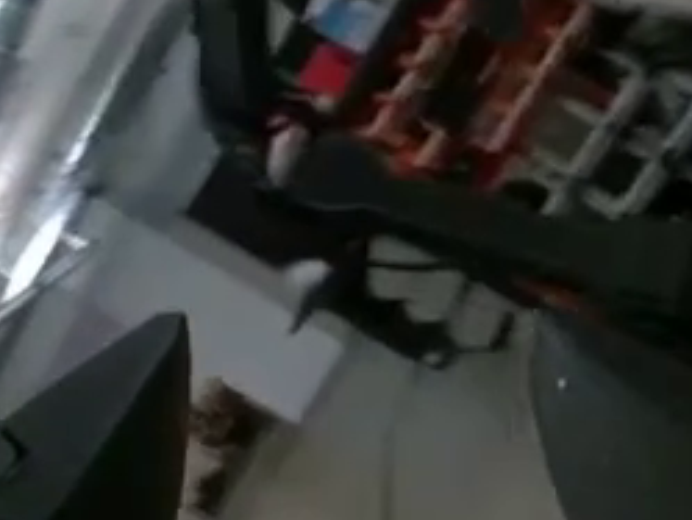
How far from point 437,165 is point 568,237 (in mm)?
1693

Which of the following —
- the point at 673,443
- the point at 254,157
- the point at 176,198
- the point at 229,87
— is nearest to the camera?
the point at 673,443

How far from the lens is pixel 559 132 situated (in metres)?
2.191

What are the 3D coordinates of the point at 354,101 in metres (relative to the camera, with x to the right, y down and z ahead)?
(0.017, -0.410, 2.302)

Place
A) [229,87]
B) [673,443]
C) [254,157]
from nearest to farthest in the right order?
1. [673,443]
2. [229,87]
3. [254,157]

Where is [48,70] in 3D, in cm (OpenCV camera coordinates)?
(-158.3, -100.2, 459.3)

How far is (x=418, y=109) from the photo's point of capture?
2.256 m

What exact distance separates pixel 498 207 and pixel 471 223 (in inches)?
0.94

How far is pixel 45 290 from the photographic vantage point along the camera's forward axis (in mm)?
4838

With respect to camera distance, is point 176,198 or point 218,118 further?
point 176,198

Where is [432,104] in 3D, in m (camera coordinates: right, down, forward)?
(0.211, -0.393, 2.262)

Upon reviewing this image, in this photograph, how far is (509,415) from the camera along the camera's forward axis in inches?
136.43

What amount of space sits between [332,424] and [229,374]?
74.3 cm

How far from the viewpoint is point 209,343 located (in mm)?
4943

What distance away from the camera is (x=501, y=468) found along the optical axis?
327.1 cm

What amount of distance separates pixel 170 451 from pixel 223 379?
4977mm

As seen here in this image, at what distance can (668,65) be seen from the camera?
7.001 ft

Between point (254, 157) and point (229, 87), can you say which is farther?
point (254, 157)

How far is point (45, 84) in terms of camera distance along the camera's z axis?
4.613 meters

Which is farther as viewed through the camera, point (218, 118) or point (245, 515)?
point (245, 515)

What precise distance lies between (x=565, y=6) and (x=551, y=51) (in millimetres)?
108

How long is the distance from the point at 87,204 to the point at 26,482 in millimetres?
4995

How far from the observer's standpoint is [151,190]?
481.3 cm
